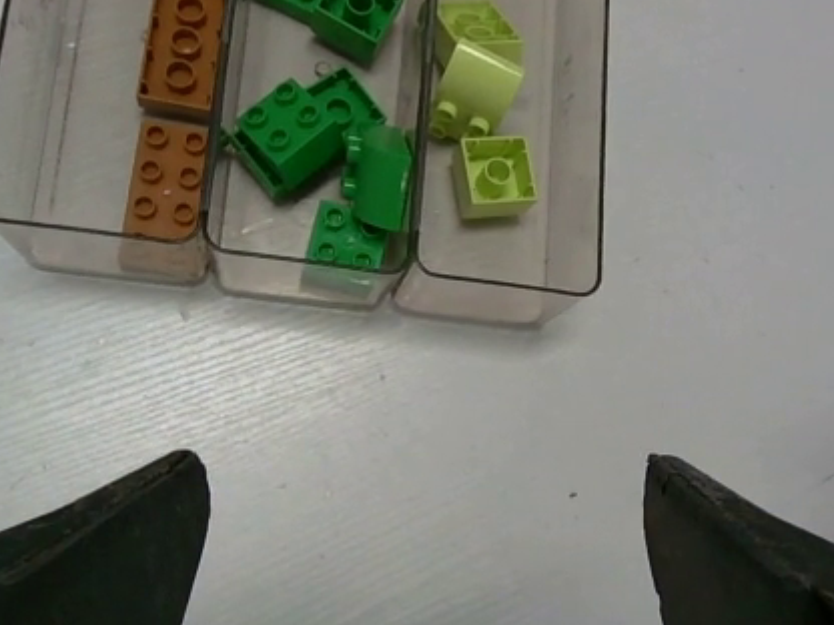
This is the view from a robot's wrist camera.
**Question:** For someone standing across from the camera and looking straight back at it, is the bright green lego at (494, 177) to the left or right of the green brick at (285, 141)?
**Answer:** left

**Question:** Of the bright green lego at (494, 177) and the green brick at (285, 141), how many sit further left in the photo than the green brick at (285, 141): none or one?
**Answer:** none

**Question:** If the image were cropped to keep only x < width / 2, would the orange-brown lego at (181, 51) be cut out?
**Answer:** no

